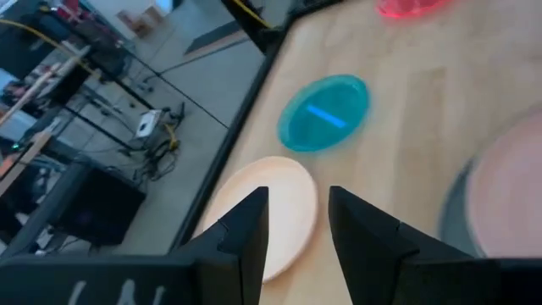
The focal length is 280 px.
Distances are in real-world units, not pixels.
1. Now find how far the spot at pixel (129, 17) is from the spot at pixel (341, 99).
~6.05 m
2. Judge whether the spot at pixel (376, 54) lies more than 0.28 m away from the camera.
yes
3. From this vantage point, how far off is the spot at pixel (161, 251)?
~1.90 m
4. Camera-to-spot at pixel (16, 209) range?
~2.00 m
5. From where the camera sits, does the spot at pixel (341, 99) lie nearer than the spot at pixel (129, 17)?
yes
